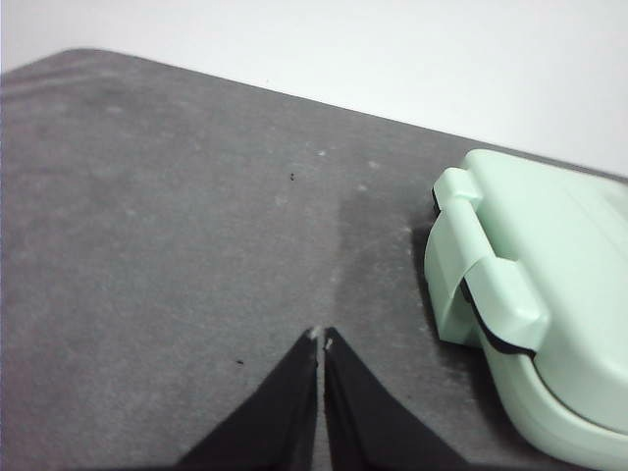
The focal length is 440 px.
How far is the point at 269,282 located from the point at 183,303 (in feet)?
0.205

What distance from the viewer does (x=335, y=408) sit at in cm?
9.9

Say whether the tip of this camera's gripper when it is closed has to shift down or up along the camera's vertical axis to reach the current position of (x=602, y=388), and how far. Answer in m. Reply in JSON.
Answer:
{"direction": "down", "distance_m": 0.037}

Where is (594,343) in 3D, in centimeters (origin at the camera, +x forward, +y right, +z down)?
(20.2, 12.3, 4.9)

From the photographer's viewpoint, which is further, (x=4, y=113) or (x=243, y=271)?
(x=4, y=113)

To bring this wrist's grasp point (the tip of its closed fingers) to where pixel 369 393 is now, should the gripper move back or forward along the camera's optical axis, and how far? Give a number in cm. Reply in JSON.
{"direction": "back", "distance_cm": 3.8}

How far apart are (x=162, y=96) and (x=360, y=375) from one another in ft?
1.824

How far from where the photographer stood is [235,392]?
240 mm

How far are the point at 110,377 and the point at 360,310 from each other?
16.3 centimetres

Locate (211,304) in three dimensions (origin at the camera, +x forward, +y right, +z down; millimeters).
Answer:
(289, -71, 45)

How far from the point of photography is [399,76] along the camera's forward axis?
0.671 m

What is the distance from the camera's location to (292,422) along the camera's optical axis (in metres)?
0.079

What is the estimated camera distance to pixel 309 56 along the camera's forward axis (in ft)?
2.172

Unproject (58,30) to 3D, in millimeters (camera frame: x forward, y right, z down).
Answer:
(657, -387, -302)

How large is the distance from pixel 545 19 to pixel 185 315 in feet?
2.064

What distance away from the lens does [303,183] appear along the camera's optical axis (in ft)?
1.505

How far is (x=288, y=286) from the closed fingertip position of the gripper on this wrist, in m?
0.201

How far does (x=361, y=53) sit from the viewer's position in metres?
0.656

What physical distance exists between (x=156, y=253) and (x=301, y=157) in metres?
0.236

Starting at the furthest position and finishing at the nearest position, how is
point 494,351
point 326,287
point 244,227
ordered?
point 244,227, point 326,287, point 494,351

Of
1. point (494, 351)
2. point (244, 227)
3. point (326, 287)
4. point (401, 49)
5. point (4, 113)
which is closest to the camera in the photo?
point (494, 351)

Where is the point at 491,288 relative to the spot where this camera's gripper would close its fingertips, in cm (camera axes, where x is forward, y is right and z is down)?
(11.8, 9.0, -0.1)

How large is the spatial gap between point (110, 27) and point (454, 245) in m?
0.616

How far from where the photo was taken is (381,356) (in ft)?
0.939

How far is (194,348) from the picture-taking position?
10.17 inches

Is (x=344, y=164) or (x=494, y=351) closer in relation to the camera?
(x=494, y=351)

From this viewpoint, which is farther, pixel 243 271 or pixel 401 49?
pixel 401 49
